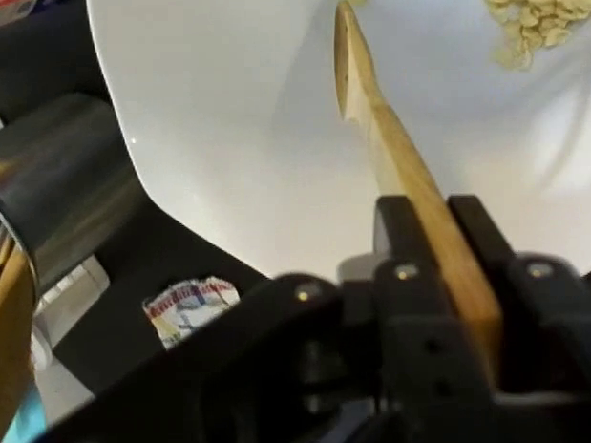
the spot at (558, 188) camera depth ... 35.4 cm
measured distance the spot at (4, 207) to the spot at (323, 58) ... 25.7 cm
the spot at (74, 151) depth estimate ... 58.7 cm
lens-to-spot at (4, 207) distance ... 51.6 cm
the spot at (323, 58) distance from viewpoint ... 45.8 cm
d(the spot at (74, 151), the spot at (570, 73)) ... 39.5 cm
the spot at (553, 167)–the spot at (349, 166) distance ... 12.8 cm
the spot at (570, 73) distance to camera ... 38.1 cm
